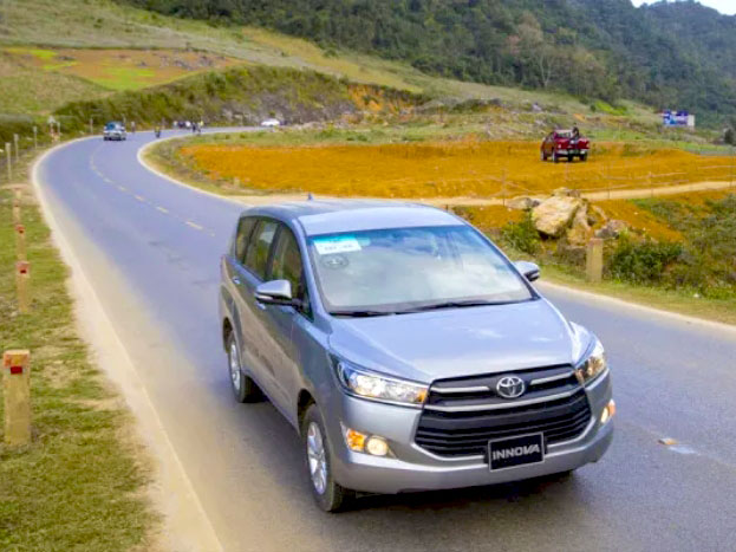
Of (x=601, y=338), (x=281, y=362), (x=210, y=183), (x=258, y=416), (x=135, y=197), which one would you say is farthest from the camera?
(x=210, y=183)

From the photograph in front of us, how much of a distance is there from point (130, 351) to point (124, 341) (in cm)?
61

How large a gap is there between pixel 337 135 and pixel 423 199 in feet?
128

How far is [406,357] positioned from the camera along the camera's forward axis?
16.9ft

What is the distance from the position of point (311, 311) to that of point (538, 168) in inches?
1587

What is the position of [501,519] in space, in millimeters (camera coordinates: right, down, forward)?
(772, 1406, 5358)

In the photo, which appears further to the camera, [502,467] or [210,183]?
[210,183]

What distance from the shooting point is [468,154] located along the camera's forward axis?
56021 mm

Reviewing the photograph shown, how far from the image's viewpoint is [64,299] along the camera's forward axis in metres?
13.7

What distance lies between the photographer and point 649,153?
5757 centimetres

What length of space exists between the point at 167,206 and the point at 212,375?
20.4 m

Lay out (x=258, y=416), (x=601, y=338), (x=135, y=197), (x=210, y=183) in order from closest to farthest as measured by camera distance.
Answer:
(x=258, y=416)
(x=601, y=338)
(x=135, y=197)
(x=210, y=183)

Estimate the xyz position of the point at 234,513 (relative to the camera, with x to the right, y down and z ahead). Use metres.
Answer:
(-0.82, 1.47, 5.74)

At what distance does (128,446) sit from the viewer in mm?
7005

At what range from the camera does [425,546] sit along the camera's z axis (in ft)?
16.6

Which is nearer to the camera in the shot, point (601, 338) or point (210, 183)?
point (601, 338)

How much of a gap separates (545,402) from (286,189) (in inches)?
1262

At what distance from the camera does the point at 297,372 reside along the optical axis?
5976 mm

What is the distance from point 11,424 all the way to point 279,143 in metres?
56.2

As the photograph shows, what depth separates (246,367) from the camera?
309 inches

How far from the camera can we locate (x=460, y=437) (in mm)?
4997

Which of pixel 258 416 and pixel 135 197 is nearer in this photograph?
pixel 258 416

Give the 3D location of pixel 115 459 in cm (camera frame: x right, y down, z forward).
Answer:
(-182, 132, 669)
